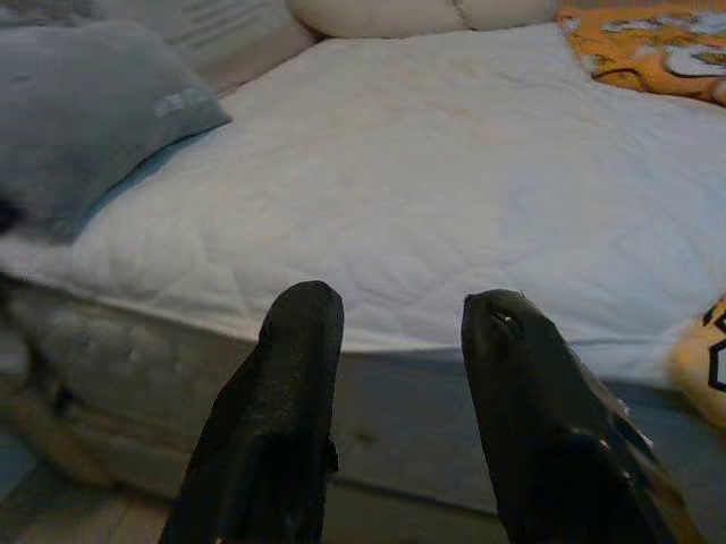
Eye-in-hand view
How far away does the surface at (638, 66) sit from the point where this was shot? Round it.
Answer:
The camera is 0.75 m from the surface at (638, 66).
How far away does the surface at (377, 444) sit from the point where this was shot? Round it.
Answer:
The camera is 0.52 m from the surface at (377, 444).
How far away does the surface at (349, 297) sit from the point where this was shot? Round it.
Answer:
The camera is 0.45 m from the surface at (349, 297).
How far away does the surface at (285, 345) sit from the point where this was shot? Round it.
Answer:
The camera is 0.07 m from the surface at (285, 345).
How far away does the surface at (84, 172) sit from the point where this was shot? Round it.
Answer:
The camera is 0.60 m from the surface at (84, 172).
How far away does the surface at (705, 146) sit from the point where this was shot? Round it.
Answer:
The camera is 0.56 m from the surface at (705, 146).
